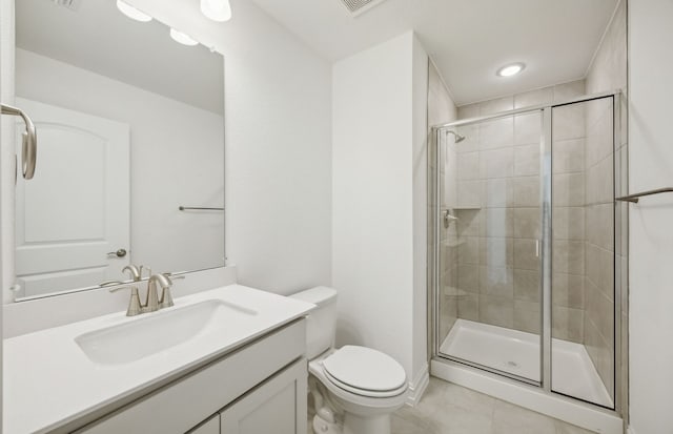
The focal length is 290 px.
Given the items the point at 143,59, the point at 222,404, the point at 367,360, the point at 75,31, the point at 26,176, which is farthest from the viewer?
the point at 367,360

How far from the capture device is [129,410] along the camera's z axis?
2.18 feet

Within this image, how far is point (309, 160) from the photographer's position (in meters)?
1.95

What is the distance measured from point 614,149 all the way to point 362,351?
1.77 meters

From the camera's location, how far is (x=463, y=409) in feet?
5.65

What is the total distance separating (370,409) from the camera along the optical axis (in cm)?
126

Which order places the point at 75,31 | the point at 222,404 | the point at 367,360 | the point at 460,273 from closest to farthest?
the point at 222,404 → the point at 75,31 → the point at 367,360 → the point at 460,273

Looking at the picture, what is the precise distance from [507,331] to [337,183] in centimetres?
176

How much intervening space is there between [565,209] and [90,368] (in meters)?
2.50

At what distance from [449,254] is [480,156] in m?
0.80

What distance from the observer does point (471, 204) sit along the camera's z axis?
2.28m

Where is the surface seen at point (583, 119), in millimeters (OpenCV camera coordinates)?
(1529, -606, 1781)

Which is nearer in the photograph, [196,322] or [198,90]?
[196,322]

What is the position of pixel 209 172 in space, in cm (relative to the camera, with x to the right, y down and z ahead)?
(-62, -22, 141)

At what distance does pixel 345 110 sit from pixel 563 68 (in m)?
1.75

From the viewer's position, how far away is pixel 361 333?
2002mm

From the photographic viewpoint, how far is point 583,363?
1.93 m

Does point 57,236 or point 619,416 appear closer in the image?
point 57,236

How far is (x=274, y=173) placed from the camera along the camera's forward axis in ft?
5.53

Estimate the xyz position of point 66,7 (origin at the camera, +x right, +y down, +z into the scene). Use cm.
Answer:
(-95, -74, 101)

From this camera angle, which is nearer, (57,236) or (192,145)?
(57,236)

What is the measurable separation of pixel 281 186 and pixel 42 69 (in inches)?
41.4

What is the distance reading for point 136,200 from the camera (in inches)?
46.0
